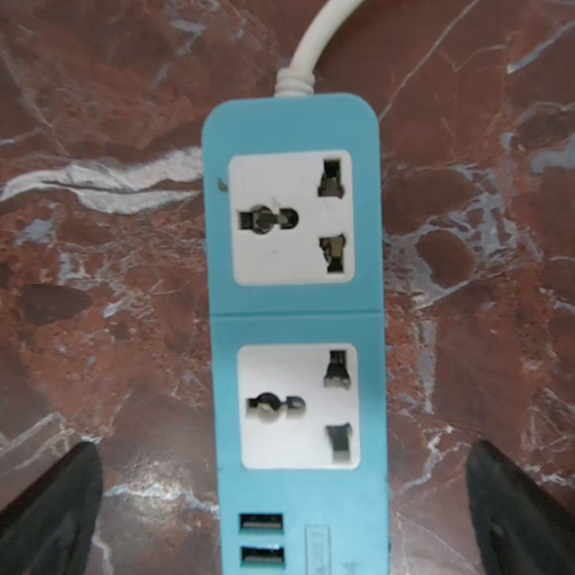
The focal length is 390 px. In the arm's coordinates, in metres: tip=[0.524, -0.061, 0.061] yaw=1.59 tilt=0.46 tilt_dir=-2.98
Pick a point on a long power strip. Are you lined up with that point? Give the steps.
Long power strip: at (291, 152)
Spot straight below the gripper: (285, 429)
Offset right in the image ≈ 0.002 m
Offset up in the image ≈ 0.075 m
Image right, in the arm's axes = (cos(yaw), sin(yaw)) = (cos(1.59), sin(1.59)) = (-0.019, 1.000)
Image up, in the arm's axes = (-sin(yaw), cos(yaw)) = (-1.000, -0.019)
Move = offset right × image right + offset up × image up = 0.002 × (-0.019, 1.000) + 0.075 × (-1.000, -0.019) = (-0.075, 0.001) m
Goal = tip + move = (0.524, -0.061) + (-0.075, 0.001) = (0.449, -0.060) m
Length of the move = √((-0.075)² + 0.001²) = 0.075 m
Lined up (within 0.02 m)? 0.075 ≥ 0.02, so no
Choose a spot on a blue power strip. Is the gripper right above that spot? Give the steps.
Blue power strip: at (303, 521)
Spot straight below the gripper: (285, 429)
Offset right in the image ≈ 0.006 m
Offset up in the image ≈ -0.025 m
Image right, in the arm's axes = (cos(yaw), sin(yaw)) = (cos(1.59), sin(1.59)) = (-0.019, 1.000)
Image up, in the arm's axes = (-sin(yaw), cos(yaw)) = (-1.000, -0.019)
Move = offset right × image right + offset up × image up = 0.006 × (-0.019, 1.000) + (-0.025) × (-1.000, -0.019) = (0.025, 0.006) m
Goal = tip + move = (0.524, -0.061) + (0.025, 0.006) = (0.549, -0.055) m
Length of the move = √(0.025² + 0.006²) = 0.026 m
Lined up (within 0.02 m)? 0.026 ≥ 0.02, so no
